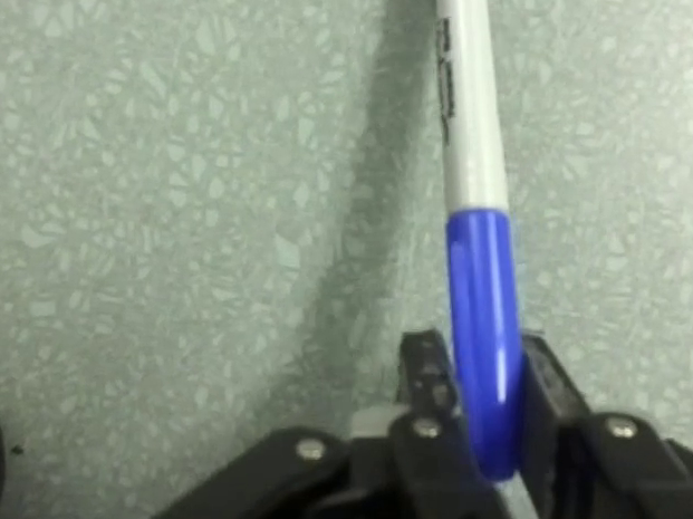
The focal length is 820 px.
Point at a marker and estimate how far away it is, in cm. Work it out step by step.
Pixel: (478, 200)
Edge pixels: (446, 183), (506, 179)
Size in the image = sqrt((506 - 446)^2 + (183 - 179)^2) = 60 px
Actual size ≈ 1.2 cm
Distance = focal length * actual size / size in the image = 820 * 1.2 / 60 = 16.4 cm
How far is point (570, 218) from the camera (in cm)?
19.0
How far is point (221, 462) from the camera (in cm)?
20.2
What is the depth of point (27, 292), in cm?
20.5
